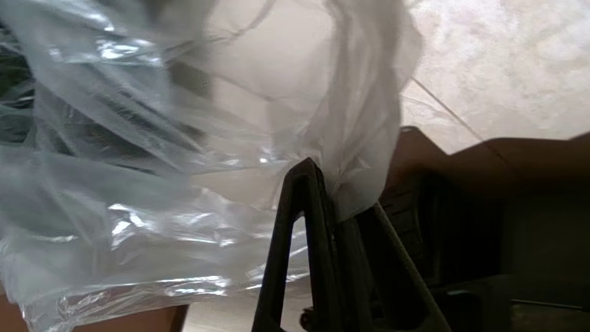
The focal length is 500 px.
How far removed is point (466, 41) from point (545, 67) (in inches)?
3.10

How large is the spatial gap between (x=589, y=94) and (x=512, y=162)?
0.396 ft

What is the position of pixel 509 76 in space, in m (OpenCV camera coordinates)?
(0.200, -0.083, 0.470)

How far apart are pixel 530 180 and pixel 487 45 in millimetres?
214

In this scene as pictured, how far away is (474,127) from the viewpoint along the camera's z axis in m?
0.53

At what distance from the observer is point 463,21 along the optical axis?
16.93 inches

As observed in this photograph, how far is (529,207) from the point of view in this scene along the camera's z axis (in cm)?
54.6

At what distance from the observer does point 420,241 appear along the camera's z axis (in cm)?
52.7

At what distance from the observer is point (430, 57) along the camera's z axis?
0.47m

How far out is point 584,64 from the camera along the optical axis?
0.45 meters

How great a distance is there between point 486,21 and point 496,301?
0.24 m

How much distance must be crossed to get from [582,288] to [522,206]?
148 millimetres

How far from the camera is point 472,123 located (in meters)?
0.53

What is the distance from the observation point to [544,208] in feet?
1.78

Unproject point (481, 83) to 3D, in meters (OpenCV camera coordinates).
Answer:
(0.178, -0.079, 0.482)

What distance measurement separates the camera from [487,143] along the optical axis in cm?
55.0

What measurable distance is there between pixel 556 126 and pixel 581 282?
170 millimetres

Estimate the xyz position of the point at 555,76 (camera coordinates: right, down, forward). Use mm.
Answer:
(238, -82, 462)
